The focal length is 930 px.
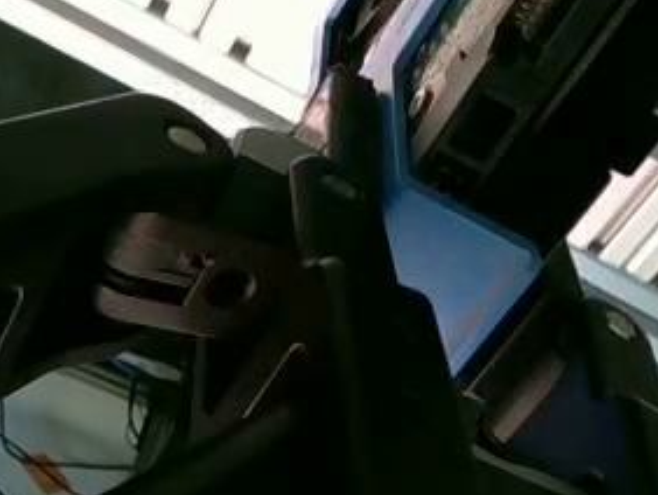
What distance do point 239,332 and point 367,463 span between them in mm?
39

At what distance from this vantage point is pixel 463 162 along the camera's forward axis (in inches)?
5.22

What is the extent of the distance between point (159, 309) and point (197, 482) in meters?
0.036

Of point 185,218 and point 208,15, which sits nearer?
point 185,218

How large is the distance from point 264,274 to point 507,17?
0.160 ft

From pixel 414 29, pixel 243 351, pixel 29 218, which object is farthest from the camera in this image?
pixel 414 29

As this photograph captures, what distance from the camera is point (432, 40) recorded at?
5.99 inches

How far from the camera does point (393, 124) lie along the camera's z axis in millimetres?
143

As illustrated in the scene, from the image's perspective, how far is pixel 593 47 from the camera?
12.2 centimetres

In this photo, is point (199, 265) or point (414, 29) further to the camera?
point (414, 29)

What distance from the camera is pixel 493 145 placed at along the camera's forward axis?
131mm

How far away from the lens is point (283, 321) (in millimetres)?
100

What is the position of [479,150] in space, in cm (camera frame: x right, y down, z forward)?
(2.2, -1.4, 13.1)

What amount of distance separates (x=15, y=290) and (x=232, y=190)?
3.1 cm

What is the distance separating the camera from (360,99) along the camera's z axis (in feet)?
0.492

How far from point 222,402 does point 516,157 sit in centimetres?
5.5

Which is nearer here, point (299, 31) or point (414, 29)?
point (414, 29)

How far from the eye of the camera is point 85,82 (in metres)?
1.294

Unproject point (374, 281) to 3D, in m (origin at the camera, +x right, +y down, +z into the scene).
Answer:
(0.005, 0.004, 0.098)

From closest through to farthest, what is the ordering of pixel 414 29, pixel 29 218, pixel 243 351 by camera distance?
pixel 29 218 → pixel 243 351 → pixel 414 29

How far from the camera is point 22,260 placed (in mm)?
91

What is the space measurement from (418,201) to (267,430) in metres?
0.055

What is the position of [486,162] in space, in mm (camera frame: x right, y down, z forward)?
(23, -12, 132)
